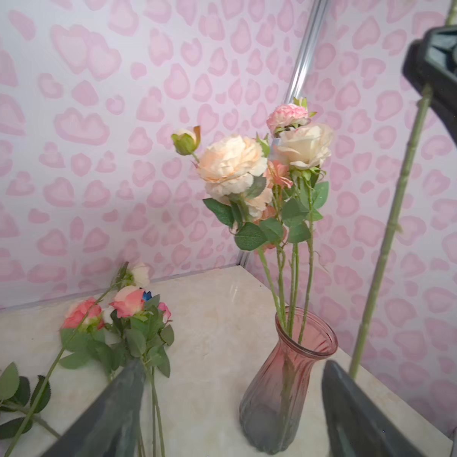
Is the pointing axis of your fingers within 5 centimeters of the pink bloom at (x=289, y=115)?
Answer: No.
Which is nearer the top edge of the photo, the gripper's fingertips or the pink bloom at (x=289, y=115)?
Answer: The pink bloom at (x=289, y=115) is nearer the top of the photo than the gripper's fingertips.
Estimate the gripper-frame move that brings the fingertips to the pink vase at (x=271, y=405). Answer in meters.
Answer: Move 0.070 meters right, 0.337 meters down and 0.187 meters forward.
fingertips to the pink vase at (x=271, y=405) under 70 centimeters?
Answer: Yes.
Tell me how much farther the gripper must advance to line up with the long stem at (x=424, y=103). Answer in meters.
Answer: Something like 0.073 meters.
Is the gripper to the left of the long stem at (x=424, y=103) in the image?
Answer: Yes.
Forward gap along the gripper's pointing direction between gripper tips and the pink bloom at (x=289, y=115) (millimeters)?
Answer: That'd be 408 millimeters.
